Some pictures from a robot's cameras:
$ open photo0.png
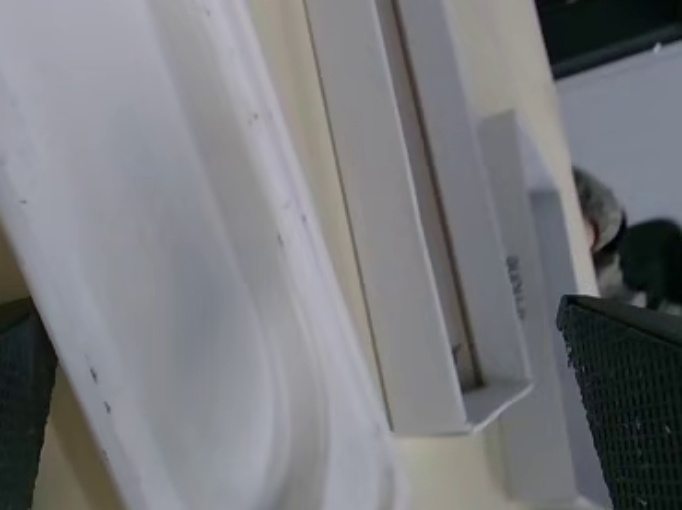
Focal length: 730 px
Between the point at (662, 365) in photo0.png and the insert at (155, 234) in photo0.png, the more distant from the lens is the insert at (155, 234) in photo0.png.
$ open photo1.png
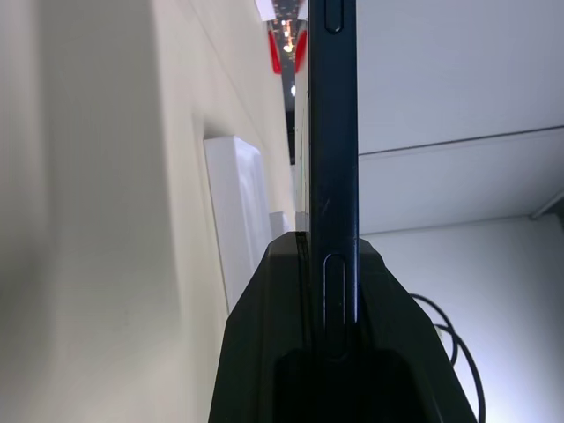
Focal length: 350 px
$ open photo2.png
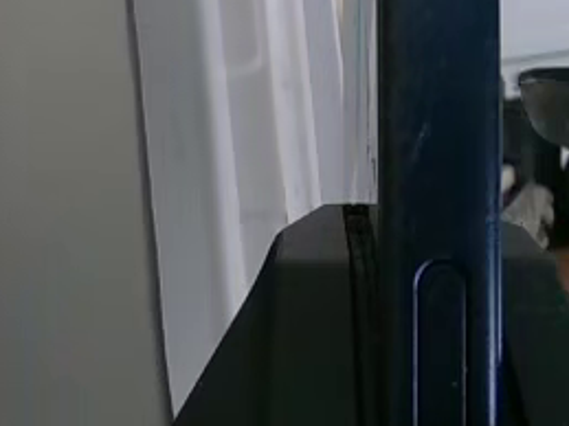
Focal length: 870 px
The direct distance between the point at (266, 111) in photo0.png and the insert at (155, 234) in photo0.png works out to 5.7 cm.
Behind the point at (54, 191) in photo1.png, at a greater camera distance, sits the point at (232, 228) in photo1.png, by 14.5 cm.
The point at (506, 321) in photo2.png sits 7.1 cm from the camera.
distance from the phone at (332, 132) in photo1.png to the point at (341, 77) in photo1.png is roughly 1.1 cm
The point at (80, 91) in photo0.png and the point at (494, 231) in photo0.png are 20.2 cm apart.
